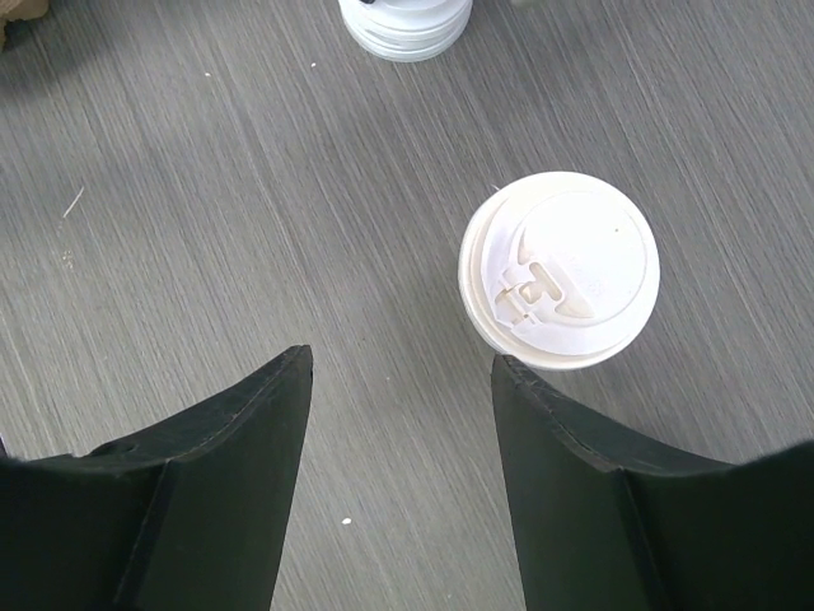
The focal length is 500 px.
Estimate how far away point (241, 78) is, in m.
0.338
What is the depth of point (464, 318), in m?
0.329
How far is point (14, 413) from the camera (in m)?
0.325
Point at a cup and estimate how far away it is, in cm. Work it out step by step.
Position in the image: (557, 264)
Edge pixels: (459, 271), (659, 271)
Apparent span = 659 − 459 = 200 px
Physical span ≈ 8.8 cm
Distance = focal length × physical span ÷ apparent span = 500 × 8.8 ÷ 200 = 22.0 cm
